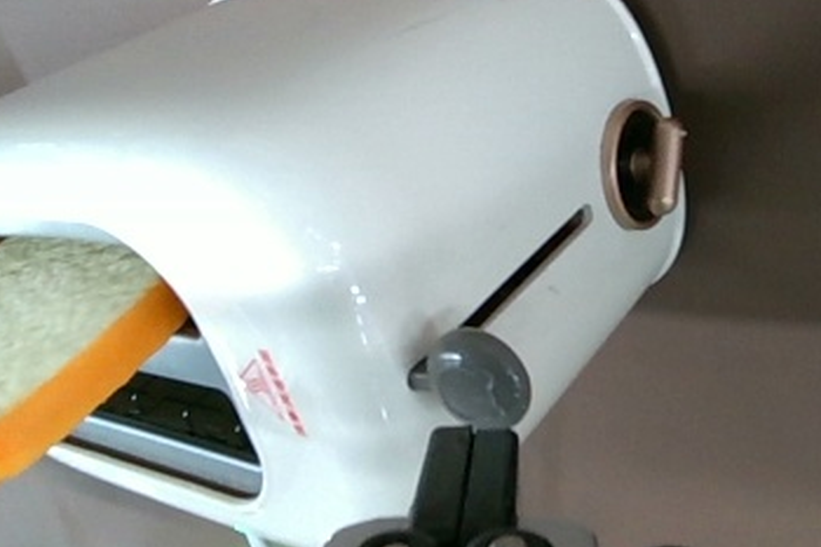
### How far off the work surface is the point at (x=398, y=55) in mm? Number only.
95

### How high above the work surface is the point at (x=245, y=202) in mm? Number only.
152

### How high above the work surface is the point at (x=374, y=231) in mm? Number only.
138

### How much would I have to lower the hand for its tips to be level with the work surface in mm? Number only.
171

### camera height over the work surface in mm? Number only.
257

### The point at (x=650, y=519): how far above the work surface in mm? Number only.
0

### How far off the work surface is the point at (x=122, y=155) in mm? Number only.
154

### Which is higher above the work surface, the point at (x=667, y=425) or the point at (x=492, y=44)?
point at (x=492, y=44)

